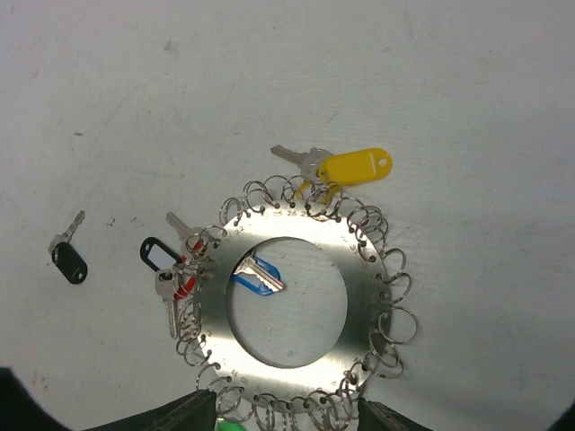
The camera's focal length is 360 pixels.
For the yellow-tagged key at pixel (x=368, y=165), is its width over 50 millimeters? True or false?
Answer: false
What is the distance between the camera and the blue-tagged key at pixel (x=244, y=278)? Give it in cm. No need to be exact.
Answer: Maybe 25 centimeters.
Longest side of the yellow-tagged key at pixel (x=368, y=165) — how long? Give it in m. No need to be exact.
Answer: That's around 0.05 meters.
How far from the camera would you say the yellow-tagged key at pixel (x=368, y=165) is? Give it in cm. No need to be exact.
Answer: Depth: 23 centimeters.
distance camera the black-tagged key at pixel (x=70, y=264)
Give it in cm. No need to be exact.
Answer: I'd estimate 31 centimeters.
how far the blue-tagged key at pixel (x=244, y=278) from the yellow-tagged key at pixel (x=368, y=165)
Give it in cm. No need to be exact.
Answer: It comes to 11 centimeters.
